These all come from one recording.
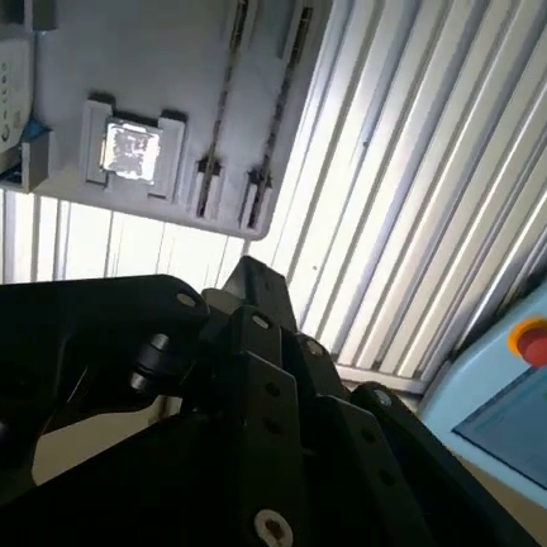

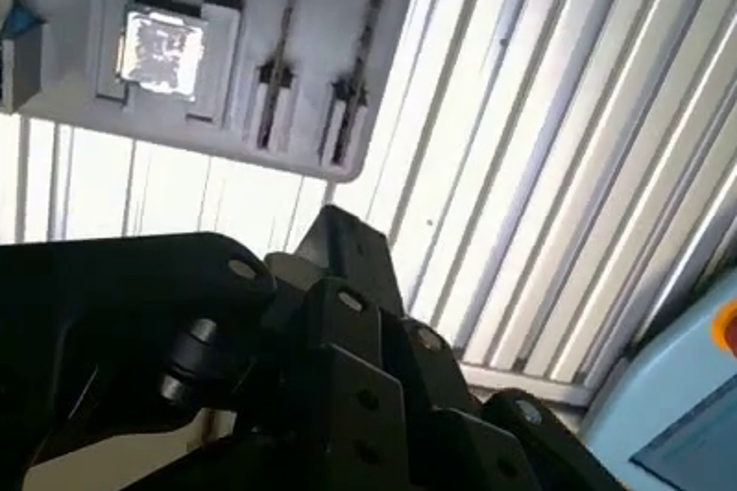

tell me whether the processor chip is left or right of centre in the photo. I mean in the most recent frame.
left
